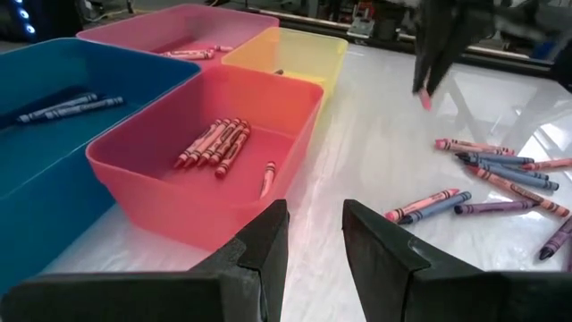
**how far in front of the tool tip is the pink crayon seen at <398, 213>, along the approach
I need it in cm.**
12.4

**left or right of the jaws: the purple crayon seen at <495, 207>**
right

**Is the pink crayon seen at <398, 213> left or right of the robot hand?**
right

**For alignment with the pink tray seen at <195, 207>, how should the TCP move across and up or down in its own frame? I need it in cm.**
6.6 left and 2.8 down

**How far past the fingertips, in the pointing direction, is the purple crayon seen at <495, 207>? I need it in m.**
0.144

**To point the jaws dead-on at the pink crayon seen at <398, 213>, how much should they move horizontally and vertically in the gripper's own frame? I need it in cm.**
8.4 right and 7.0 down

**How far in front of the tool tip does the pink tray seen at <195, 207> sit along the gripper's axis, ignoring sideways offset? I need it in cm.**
5.7

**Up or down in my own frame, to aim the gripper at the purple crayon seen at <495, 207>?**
down

